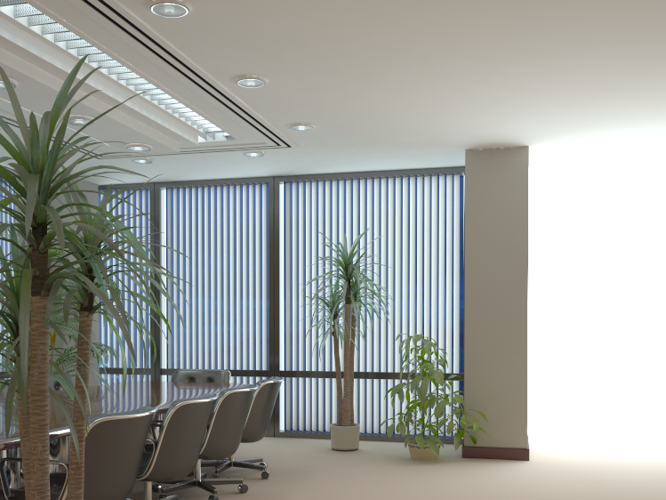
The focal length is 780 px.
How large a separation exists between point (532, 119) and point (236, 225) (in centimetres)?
394

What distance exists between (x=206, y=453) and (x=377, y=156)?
382 cm

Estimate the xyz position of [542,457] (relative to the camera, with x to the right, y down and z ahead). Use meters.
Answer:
(2.08, 2.05, 7.67)

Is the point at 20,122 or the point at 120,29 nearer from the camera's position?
the point at 20,122

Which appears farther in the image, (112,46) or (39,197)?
(112,46)

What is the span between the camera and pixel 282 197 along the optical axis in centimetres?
934

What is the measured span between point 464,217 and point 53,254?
14.3 feet

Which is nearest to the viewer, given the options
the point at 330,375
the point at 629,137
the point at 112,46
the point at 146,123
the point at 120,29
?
the point at 120,29

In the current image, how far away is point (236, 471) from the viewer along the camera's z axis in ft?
22.6

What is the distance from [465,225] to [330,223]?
1.90 meters

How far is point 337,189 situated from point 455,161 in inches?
57.6

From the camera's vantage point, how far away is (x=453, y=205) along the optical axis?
8.91m

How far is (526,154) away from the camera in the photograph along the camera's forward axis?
7791 millimetres

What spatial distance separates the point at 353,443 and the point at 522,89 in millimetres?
3951

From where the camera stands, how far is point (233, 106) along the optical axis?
6.26 m

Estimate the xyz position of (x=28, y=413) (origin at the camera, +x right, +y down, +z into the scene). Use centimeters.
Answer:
(-87, 47, 218)

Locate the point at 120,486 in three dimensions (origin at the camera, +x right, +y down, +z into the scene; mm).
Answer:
(-1167, 1291, 4154)

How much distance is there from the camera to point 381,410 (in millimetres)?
8842

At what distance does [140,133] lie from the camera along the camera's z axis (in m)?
6.40

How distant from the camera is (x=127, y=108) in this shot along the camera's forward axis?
19.6ft

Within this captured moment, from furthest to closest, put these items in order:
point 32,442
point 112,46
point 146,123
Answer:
point 146,123 → point 112,46 → point 32,442

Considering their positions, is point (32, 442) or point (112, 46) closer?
point (32, 442)

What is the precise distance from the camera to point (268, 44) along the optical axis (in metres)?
4.97
